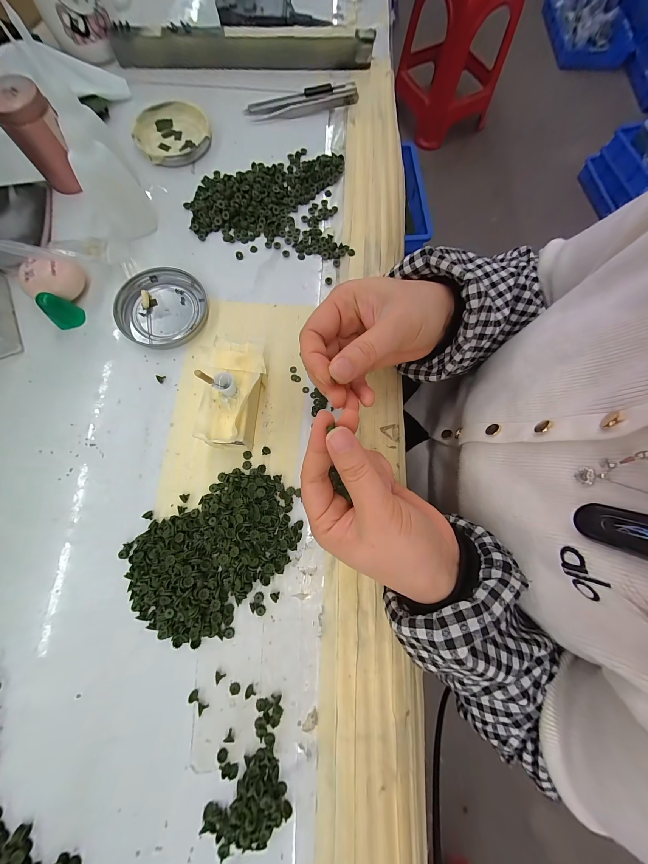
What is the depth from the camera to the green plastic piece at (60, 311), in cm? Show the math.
Opposite edges: (37, 294), (82, 325)
Actual size parallel to the image plane ≈ 4.8 cm
Apparent size = √((82 − 37)² + (325 − 294)²) = 55 px
Focal length ≈ 280 px
Depth = focal length × actual size ÷ apparent size = 280 × 4.8 ÷ 55 = 24.4 cm
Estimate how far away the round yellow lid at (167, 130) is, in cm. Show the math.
Opposite edges: (132, 134), (211, 134)
Actual size parallel to the image plane ≈ 8.6 cm
Apparent size = 211 − 132 = 79 px
Depth = focal length × actual size ÷ apparent size = 280 × 8.6 ÷ 79 = 30.5 cm
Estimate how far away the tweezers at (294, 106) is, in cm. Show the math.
Opposite edges: (246, 116), (358, 94)
Actual size parallel to the image plane ≈ 13.0 cm
Apparent size = √((358 − 246)² + (116 − 94)²) = 114 px
Depth = focal length × actual size ÷ apparent size = 280 × 13.0 ÷ 114 = 31.9 cm
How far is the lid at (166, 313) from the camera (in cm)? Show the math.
Opposite edges: (112, 307), (208, 308)
Actual size parallel to the image plane ≈ 8.8 cm
Apparent size = √((208 − 112)² + (308 − 307)²) = 96 px
Depth = focal length × actual size ÷ apparent size = 280 × 8.8 ÷ 96 = 25.7 cm
